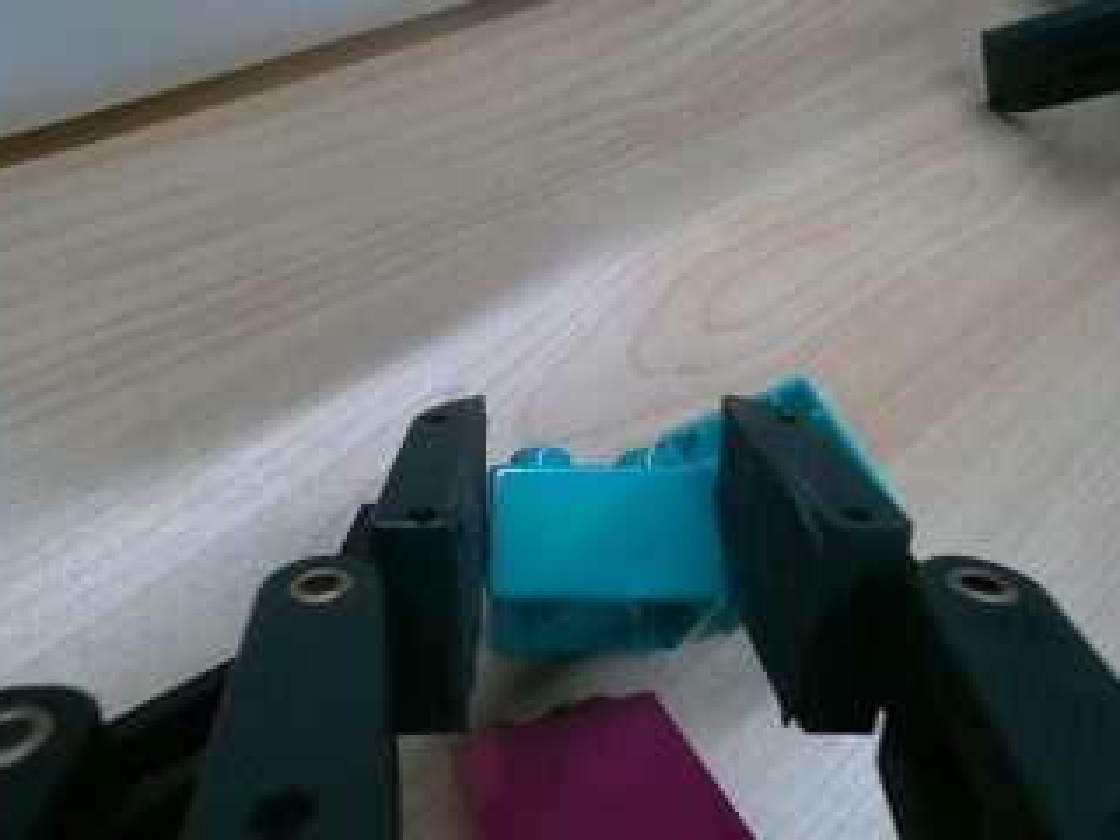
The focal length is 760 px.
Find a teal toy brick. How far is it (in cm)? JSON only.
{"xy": [600, 558], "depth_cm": 9.5}
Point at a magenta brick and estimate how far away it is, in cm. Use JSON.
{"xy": [596, 771], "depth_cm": 10.0}
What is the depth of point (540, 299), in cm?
16.2
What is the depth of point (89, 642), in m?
0.116
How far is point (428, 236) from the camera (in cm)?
16.5
